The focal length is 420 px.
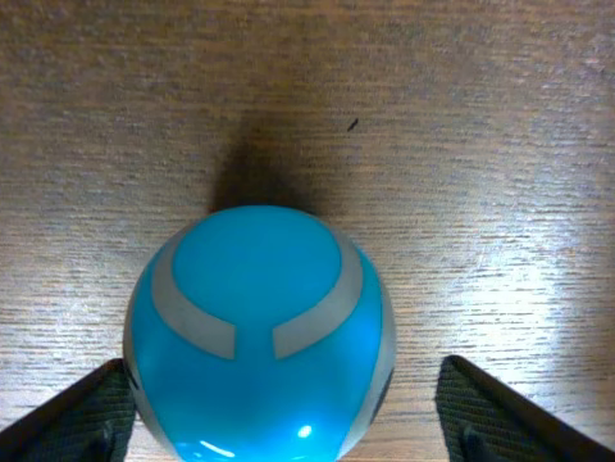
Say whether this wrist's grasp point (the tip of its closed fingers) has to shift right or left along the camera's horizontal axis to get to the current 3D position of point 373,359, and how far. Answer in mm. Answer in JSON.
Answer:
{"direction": "right", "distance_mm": 18}

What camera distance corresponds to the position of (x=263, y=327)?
7.6 cm

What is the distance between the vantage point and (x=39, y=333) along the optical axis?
0.441ft

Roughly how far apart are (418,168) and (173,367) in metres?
0.079

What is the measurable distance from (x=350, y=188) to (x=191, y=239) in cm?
4.8

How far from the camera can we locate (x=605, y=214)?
0.121 meters

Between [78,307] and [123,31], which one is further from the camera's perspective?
[78,307]

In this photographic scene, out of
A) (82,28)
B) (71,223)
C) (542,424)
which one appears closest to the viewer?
(542,424)

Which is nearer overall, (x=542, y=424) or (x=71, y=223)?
(x=542, y=424)

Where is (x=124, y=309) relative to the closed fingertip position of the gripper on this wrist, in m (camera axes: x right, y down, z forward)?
(-0.054, -0.009, 0.036)

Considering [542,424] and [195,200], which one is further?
[195,200]

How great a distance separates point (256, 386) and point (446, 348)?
0.089 m

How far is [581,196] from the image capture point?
0.390 feet

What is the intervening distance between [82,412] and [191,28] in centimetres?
8.5

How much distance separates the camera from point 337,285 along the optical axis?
83 millimetres

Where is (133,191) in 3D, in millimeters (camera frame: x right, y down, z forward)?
(-49, -11, 114)

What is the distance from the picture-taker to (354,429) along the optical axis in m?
0.081

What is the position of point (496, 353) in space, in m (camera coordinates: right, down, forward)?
(0.064, 0.041, 0.143)

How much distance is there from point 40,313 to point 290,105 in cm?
10.5

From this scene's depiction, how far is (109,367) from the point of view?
8.4cm

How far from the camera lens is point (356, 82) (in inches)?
4.09

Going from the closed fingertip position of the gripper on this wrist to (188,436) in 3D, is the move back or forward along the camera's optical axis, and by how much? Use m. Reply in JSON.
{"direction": "back", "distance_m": 0.022}

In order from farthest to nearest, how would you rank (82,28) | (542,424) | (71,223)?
(71,223) → (82,28) → (542,424)

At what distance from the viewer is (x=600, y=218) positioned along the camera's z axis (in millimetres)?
122

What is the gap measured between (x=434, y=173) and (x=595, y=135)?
42mm

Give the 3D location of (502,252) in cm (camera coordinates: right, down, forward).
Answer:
(5.8, 0.6, 12.6)

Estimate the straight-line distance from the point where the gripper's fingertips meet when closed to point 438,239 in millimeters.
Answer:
61
